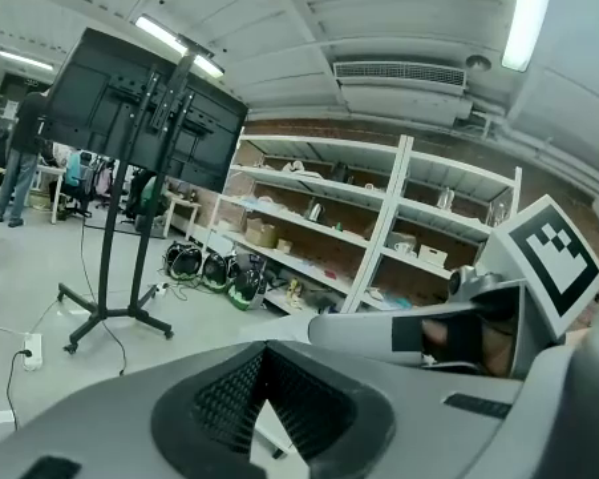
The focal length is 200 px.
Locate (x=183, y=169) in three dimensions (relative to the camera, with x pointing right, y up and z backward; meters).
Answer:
(-0.691, 0.438, -1.060)

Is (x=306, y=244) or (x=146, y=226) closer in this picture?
(x=146, y=226)

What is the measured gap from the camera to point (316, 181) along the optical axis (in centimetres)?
196.7

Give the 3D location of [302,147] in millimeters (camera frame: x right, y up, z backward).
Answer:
(54, 1113, -2325)

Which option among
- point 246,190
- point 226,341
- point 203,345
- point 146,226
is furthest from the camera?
point 246,190

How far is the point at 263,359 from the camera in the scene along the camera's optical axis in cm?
9.4

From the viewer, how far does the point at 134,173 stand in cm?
271.9

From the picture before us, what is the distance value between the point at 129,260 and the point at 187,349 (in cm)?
151.4

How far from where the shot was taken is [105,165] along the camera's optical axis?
2.19 m

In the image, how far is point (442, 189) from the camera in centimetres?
198.1

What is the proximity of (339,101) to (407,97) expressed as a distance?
0.95m

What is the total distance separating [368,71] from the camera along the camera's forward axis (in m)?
1.70

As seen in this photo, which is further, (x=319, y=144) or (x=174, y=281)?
(x=319, y=144)

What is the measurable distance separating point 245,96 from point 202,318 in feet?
11.91

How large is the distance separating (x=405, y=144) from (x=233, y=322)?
2.15 metres

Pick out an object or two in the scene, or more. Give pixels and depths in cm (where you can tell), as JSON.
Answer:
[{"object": "stand", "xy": [106, 250], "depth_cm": 76.0}, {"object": "power strip", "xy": [32, 347]}]

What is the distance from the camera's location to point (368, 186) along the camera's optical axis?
5.904 feet

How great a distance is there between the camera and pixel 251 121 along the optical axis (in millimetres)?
3268
